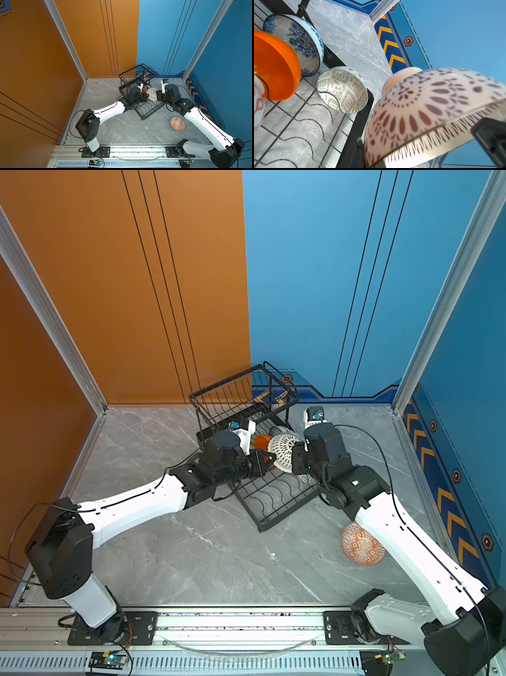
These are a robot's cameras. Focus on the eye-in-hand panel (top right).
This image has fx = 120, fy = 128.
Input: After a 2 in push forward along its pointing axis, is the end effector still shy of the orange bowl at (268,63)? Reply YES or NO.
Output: YES
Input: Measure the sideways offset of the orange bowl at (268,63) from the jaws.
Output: left 0.163 m
